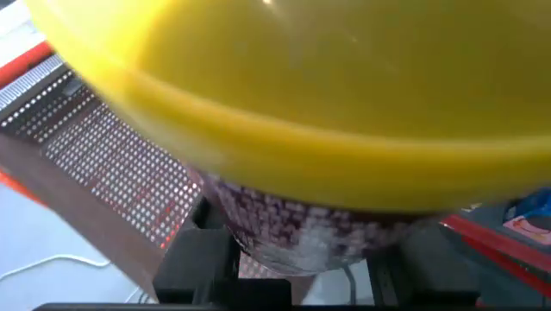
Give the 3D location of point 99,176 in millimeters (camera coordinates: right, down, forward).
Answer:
(-272, 33, 434)

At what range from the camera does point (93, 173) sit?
435 mm

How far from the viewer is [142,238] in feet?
1.327

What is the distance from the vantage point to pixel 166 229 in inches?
16.26

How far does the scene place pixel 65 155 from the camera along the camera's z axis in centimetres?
44.4

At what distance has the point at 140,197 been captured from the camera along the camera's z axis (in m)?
0.428

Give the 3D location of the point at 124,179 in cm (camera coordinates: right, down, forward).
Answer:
(-23.4, 3.7, 43.8)

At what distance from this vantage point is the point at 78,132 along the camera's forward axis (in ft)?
1.527

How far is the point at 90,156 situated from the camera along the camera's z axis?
0.444 meters

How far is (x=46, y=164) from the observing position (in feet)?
1.407

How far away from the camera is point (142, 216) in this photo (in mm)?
417
